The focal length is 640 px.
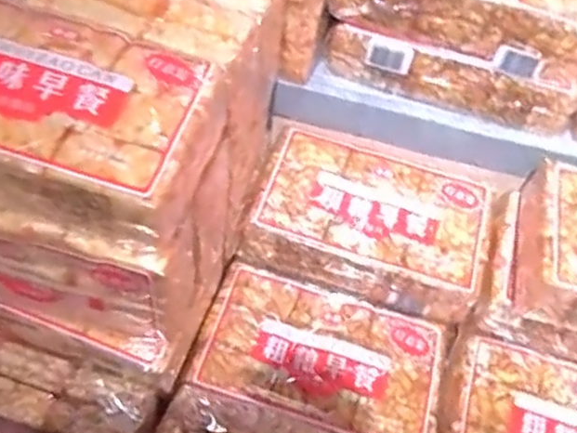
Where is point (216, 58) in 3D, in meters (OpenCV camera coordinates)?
(-0.053, -0.116, 0.469)

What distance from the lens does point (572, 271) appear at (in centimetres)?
55.6

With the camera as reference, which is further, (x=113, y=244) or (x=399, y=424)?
(x=399, y=424)

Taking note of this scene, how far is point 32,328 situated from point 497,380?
1.416 ft

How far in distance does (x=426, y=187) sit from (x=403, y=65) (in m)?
0.13

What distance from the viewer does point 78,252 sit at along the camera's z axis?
0.44m

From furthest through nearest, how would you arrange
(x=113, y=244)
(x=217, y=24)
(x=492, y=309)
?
(x=492, y=309)
(x=217, y=24)
(x=113, y=244)

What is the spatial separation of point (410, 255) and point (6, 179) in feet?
1.22

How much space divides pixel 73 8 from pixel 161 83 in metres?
0.10

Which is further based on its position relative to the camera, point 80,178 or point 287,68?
point 287,68

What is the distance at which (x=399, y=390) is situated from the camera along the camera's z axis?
605mm

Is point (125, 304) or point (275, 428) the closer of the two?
point (125, 304)

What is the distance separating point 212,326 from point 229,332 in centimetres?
1.8

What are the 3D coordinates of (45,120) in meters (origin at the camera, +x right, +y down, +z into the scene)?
(-0.157, -0.062, 0.408)

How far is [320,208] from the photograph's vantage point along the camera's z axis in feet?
2.09

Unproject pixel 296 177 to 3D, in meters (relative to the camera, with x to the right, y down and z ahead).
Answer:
(0.008, -0.039, 0.651)

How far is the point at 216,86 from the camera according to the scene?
1.506 feet

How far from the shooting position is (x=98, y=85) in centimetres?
42.2

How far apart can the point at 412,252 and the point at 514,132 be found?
0.15m

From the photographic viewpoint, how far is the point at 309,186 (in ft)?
2.13

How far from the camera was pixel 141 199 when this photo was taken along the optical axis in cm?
39.3

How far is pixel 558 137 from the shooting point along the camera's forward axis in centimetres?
63.5

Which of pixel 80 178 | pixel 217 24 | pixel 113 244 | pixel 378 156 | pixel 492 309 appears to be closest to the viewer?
pixel 80 178
